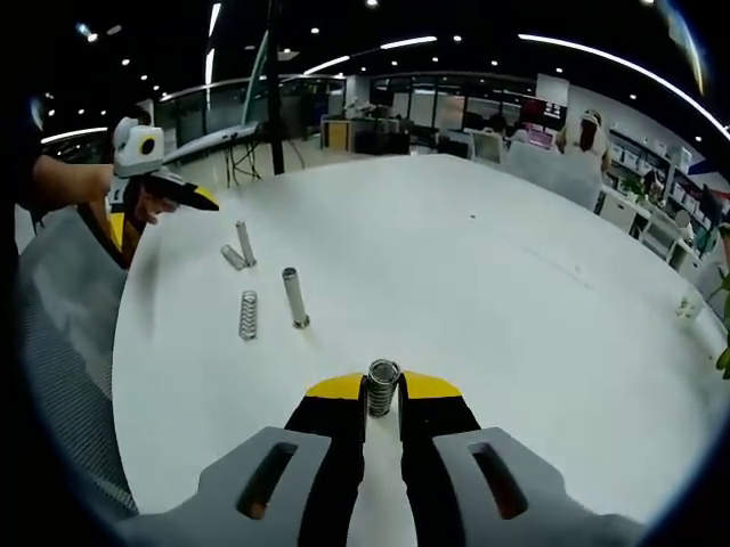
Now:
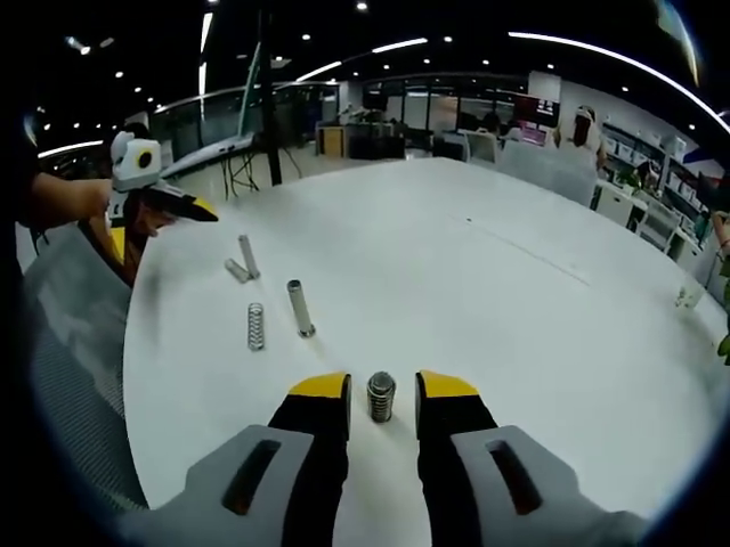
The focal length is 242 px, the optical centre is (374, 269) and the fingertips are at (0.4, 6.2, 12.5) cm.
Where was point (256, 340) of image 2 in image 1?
[248, 329]
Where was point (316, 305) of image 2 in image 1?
[312, 295]
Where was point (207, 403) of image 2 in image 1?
[196, 392]
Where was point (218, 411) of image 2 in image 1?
[208, 400]
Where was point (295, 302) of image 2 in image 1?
[290, 291]
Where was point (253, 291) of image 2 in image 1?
[248, 278]
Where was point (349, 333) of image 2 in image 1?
[345, 324]
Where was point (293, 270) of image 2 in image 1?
[290, 259]
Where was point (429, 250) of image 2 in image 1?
[432, 245]
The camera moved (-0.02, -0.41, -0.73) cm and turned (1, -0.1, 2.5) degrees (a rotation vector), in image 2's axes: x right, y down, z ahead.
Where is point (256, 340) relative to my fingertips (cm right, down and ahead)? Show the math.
In image 1: (248, 329)
Lens distortion: too large to triangulate
Depth by eye ≈ 19.9 cm
Right of the camera ≈ -11.0 cm
Down from the camera ≈ 6.7 cm
From the fingertips = (right, down, depth) - fingertips = (-11.0, 6.7, 19.9) - (0.4, 6.2, 12.5) = (-11.4, 0.5, 7.4) cm
Between the fingers? no
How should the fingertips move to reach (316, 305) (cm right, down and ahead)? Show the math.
In image 1: (312, 295)
Lens distortion: small
Without the rotation = (312, 295) rotated by (-1, 0.1, -2.5) degrees = (314, 302)
Shift in y = 302 - 305 = -3 px, too small to triangulate
Depth by eye ≈ 24.6 cm
Right of the camera ≈ -6.0 cm
Down from the camera ≈ 3.9 cm
From the fingertips = (right, down, depth) - fingertips = (-6.0, 3.9, 24.6) - (0.4, 6.2, 12.5) = (-6.4, -2.3, 12.1) cm
Between the fingers? no
